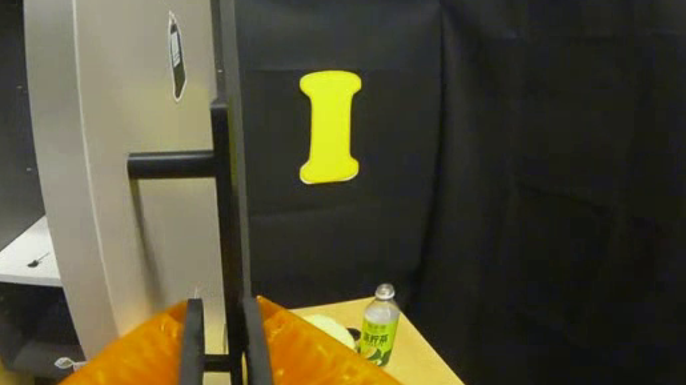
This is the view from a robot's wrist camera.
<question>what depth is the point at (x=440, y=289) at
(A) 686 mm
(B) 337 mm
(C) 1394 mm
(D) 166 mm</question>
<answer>(C)</answer>
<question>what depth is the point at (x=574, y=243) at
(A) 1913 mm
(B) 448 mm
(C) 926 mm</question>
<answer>(C)</answer>
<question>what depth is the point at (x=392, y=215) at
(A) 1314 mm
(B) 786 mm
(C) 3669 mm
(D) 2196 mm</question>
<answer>(A)</answer>
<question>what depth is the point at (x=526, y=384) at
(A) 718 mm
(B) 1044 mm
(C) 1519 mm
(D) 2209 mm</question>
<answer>(B)</answer>
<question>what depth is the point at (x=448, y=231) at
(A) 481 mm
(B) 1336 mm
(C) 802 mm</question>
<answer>(B)</answer>
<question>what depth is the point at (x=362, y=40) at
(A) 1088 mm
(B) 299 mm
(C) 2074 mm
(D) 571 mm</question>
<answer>(A)</answer>
